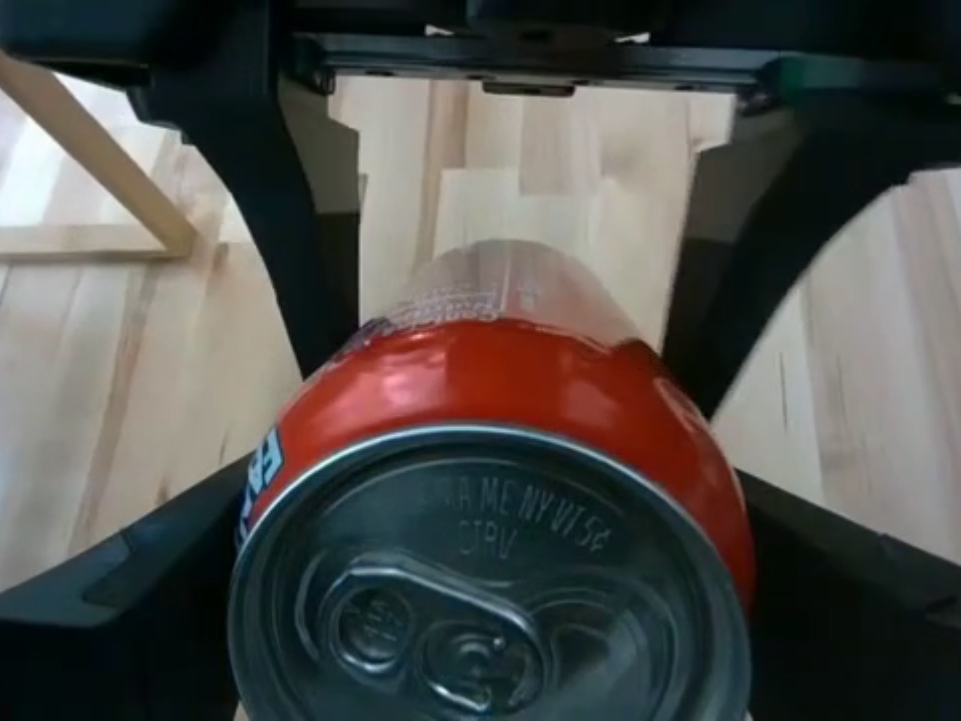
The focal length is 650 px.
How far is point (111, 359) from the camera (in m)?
0.363
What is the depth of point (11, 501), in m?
0.340
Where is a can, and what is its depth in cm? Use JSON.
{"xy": [495, 569], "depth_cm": 6.6}
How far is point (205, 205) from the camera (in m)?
0.393
